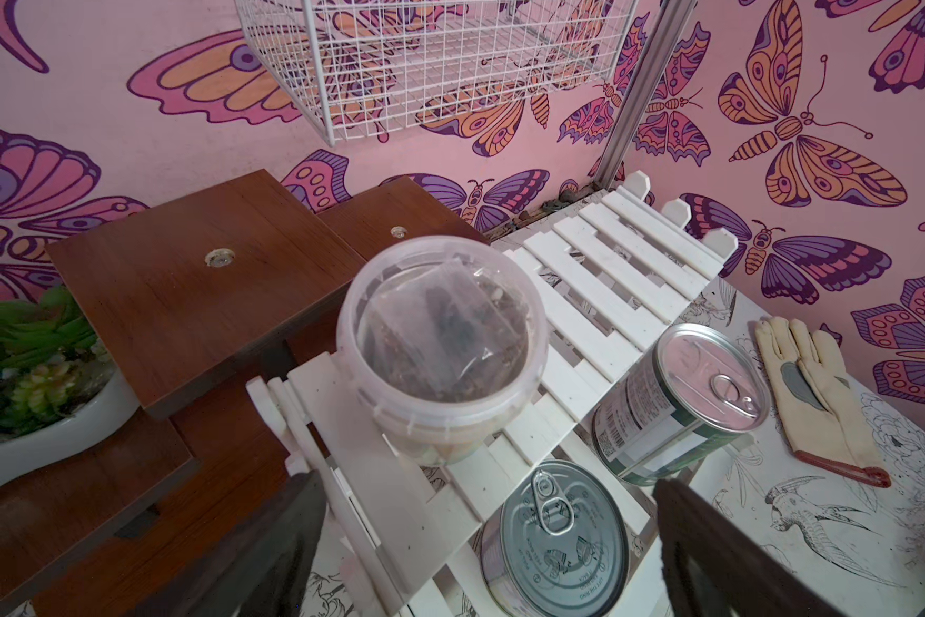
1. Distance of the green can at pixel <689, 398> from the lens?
about 220 mm
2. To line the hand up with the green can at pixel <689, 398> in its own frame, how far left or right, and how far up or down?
right by 125 mm, down by 65 mm
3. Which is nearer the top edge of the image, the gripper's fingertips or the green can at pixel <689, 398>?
the green can at pixel <689, 398>
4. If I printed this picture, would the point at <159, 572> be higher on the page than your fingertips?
no
